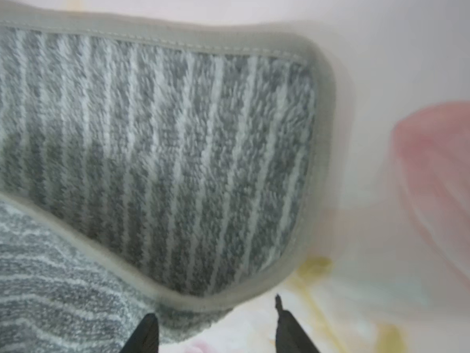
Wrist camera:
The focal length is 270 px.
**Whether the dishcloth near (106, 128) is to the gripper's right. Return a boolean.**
false

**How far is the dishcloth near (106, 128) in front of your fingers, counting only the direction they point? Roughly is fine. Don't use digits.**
six centimetres

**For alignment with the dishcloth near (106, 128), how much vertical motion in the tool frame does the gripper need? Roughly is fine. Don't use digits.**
five centimetres up

